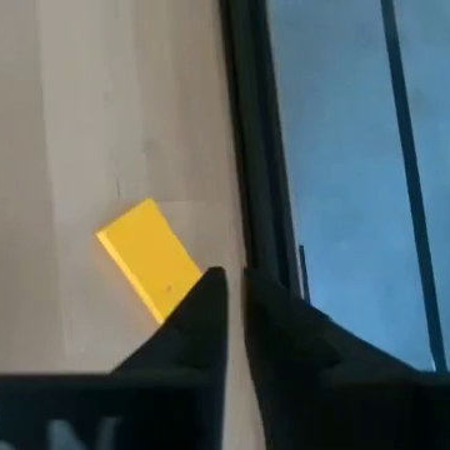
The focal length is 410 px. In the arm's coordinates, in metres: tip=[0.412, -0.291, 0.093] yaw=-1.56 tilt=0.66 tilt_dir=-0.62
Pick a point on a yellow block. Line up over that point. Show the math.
Yellow block: at (141, 244)
Spot straight below the gripper: (141, 291)
Offset right in the picture ~ -0.001 m
Offset up in the picture ~ 0.022 m
Picture right, in the arm's axes = (cos(yaw), sin(yaw)) = (cos(-1.56), sin(-1.56)) = (0.011, -1.000)
Picture up, in the arm's axes = (-sin(yaw), cos(yaw)) = (1.000, 0.011)
Move = offset right * picture right + offset up * picture up = -0.001 * (0.011, -1.000) + 0.022 * (1.000, 0.011) = (0.022, 0.001) m
Target = tip + move = (0.412, -0.291) + (0.022, 0.001) = (0.434, -0.290) m
Distance to move = sqrt(0.022**2 + 0.001**2) = 0.022 m
Lined up already (within 0.02 m)? 0.022 >= 0.02, so no
